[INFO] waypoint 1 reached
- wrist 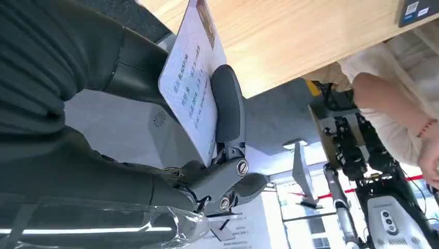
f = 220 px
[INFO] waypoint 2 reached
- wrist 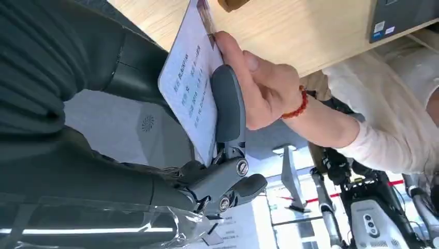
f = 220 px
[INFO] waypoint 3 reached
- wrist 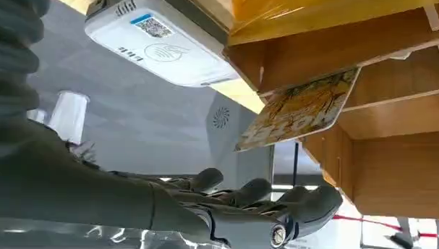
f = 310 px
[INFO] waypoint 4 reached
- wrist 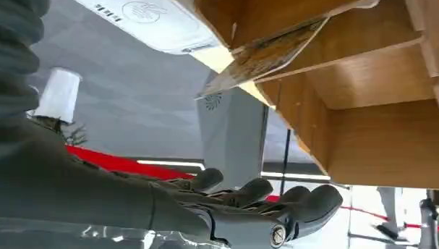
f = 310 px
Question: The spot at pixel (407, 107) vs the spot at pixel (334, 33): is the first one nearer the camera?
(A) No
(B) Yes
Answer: (A)

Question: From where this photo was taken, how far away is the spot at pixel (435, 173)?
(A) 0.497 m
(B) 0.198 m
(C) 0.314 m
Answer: (B)

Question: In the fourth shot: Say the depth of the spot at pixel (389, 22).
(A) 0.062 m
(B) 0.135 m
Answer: (B)

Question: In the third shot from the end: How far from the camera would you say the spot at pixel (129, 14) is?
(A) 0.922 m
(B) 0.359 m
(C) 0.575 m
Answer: (B)

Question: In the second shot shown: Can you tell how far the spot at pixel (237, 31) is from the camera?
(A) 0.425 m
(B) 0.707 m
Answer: (A)

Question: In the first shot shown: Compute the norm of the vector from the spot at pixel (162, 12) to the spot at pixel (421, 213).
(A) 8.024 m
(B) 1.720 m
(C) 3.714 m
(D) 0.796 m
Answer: (B)

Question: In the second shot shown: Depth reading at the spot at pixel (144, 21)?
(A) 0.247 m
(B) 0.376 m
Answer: (B)

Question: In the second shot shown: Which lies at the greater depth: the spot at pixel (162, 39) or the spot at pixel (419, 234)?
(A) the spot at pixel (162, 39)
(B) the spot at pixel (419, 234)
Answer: (B)

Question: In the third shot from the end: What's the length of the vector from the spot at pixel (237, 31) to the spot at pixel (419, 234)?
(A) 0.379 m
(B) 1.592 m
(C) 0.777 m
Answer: (B)

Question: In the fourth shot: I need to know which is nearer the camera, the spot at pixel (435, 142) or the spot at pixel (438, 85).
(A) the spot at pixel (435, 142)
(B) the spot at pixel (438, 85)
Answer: (B)

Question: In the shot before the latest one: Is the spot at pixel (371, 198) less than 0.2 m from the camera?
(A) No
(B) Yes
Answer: (A)

